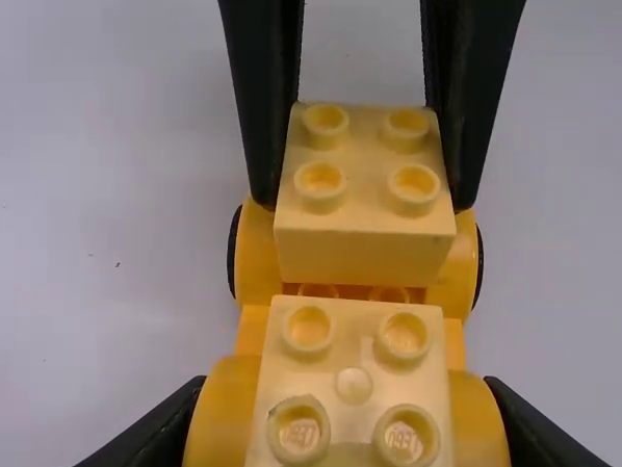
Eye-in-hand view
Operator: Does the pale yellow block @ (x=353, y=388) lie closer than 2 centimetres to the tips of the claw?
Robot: Nope.
